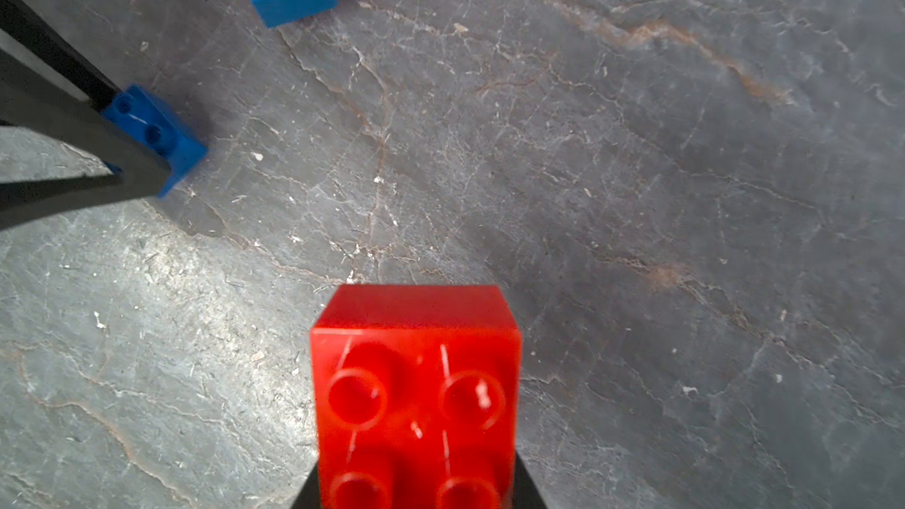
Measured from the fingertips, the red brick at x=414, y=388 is 5 cm away.
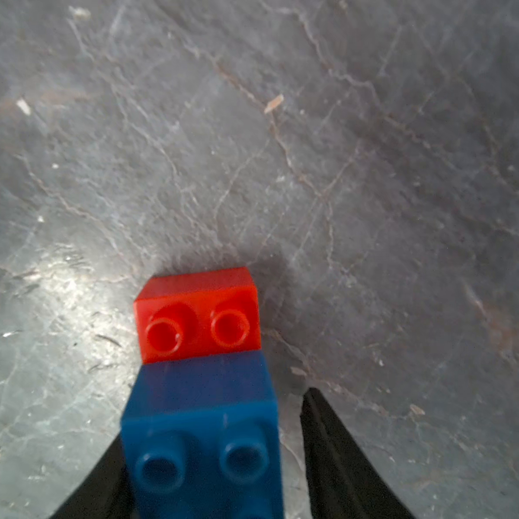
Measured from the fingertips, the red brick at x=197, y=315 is 4 cm away.
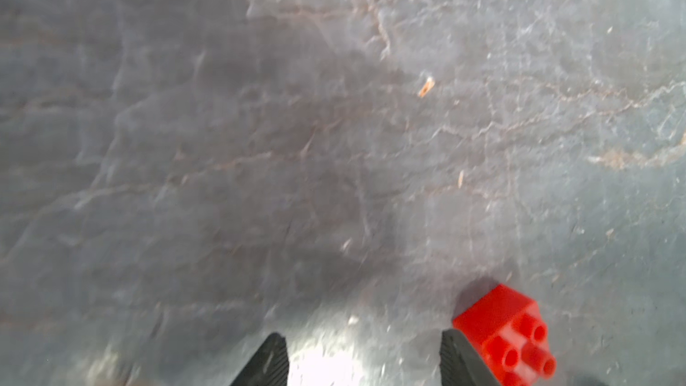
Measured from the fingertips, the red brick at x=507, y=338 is 7 cm away.
